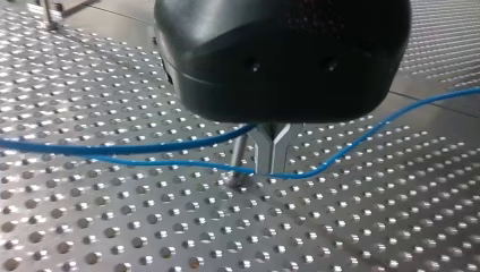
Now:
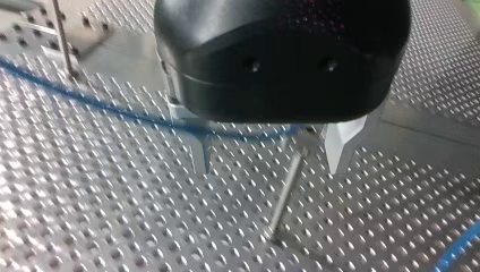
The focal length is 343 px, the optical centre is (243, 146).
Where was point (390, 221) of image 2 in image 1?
[369, 178]
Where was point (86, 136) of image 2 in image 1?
[52, 78]
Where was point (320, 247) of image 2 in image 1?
[284, 195]
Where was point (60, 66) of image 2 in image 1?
[41, 19]
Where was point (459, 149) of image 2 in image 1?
[459, 117]
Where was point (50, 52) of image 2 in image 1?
[34, 8]
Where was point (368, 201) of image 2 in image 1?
[347, 157]
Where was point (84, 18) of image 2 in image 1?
out of view
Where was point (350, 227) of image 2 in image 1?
[321, 179]
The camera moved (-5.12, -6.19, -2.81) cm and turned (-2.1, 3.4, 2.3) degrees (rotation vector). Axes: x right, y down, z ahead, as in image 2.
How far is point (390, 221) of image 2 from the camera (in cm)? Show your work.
Same point in image 1: (369, 178)
Lens distortion: small
With the camera's turn undone = (369, 178) rotated by (2.1, -3.4, -2.3) degrees = (347, 160)
Disparity in y = 160 - 221 = -61 px
Pixels from centre = 160 - 146 = 14 px
Depth = (focal length * move down - pixels from centre * move ahead) / disparity = (343 * (-6.19) - 14 * (-2.81)) / (-61) = (-2123.17 - (-39.34)) / (-61) = -2083.83 / (-61) = 34.2 cm
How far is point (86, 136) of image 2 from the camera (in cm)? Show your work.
Same point in image 1: (52, 78)
Lens distortion: small
With the camera's turn undone = (52, 78) rotated by (2.1, -3.4, -2.3) degrees = (20, 71)
Disparity in x = 20 - 86 = -66 px
Pixels from centre = 20 - 243 = -223 px
Depth = (focal length * move right - pixels from centre * move ahead) / disparity = (343 * (-5.12) - (-223) * (-2.81)) / (-66) = (-1756.16 - 626.63) / (-66) = -2382.79 / (-66) = 36.1 cm
